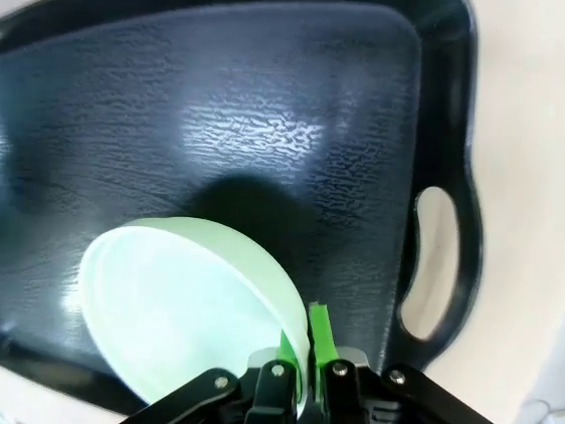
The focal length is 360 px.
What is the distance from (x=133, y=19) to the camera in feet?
0.53

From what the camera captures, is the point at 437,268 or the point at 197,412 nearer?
the point at 197,412

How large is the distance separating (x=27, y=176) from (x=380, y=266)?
0.23 m

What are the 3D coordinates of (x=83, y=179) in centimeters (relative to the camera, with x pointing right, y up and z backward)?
(-12.0, 2.0, -19.7)

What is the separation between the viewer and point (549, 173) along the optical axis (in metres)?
0.16

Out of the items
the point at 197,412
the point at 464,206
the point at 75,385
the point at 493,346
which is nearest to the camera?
the point at 197,412

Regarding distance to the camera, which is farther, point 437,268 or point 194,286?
point 437,268

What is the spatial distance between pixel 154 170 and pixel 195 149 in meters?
0.03

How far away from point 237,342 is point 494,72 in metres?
0.18

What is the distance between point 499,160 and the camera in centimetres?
16.1

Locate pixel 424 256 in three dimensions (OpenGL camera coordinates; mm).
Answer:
(74, -23, -180)

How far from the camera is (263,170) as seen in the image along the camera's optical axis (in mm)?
179

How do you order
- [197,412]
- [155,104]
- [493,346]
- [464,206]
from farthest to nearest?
[493,346], [155,104], [464,206], [197,412]

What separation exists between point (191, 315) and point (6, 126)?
0.18m

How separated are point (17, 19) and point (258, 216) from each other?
0.19 meters

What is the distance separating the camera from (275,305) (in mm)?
117

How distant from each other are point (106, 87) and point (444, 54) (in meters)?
0.17

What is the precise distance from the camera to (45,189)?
0.20 m

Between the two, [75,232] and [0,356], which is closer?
[75,232]

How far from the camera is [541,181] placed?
160 millimetres

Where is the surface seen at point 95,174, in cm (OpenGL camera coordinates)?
(-11.0, 2.3, -19.5)

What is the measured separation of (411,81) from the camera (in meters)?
0.15

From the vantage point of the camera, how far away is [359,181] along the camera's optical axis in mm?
174
